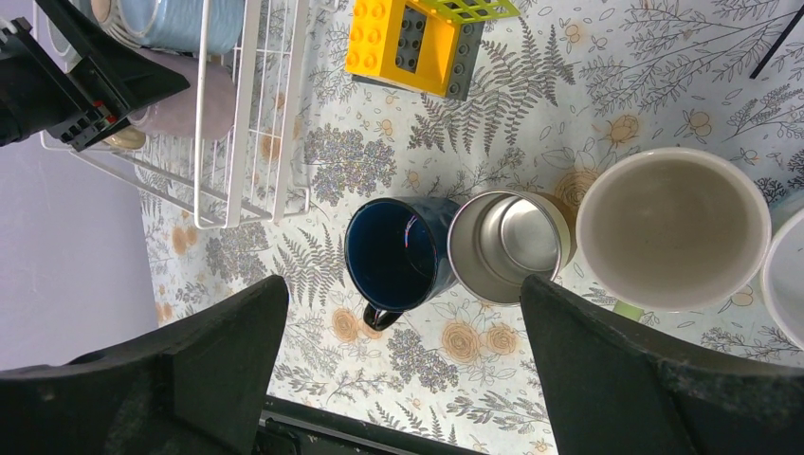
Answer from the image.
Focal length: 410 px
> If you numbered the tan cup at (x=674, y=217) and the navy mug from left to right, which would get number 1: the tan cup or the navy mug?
The navy mug.
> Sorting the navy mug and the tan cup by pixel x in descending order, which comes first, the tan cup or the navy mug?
The tan cup.
